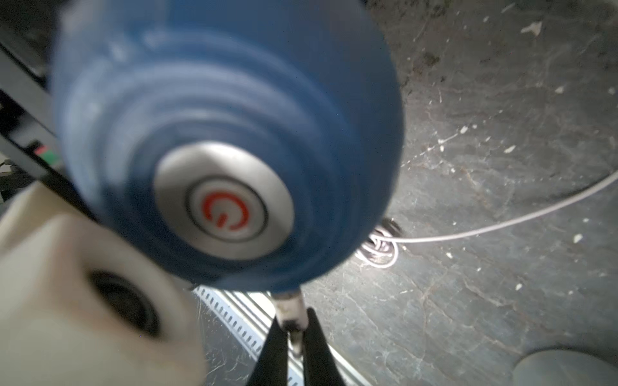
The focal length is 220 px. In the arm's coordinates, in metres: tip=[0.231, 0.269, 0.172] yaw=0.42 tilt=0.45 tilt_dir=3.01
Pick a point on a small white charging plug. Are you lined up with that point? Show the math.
Small white charging plug: at (290, 309)
Going straight down, the gripper lands at: (354, 209)
Gap right in the image ~ 0.002 m
Gap up in the image ~ 0.014 m (as if seen from straight overhead; perspective puts the point's pixel below the landing spot)
Image right, in the arm's axes = (cos(yaw), sin(yaw)) = (cos(0.42), sin(0.42)) = (0.913, 0.408)
Image up, in the arm's axes = (-sin(yaw), cos(yaw)) = (-0.408, 0.913)
Move = gap right * image right + gap up * image up = 0.002 * (0.913, 0.408) + 0.014 * (-0.408, 0.913) = (-0.004, 0.014) m
Goal = tip + move = (0.231, 0.269) + (-0.004, 0.014) = (0.227, 0.283) m
Distance to move = sqrt((-0.004)**2 + 0.014**2) = 0.015 m
Lined up (within 0.02 m)? 0.015 < 0.02, so yes
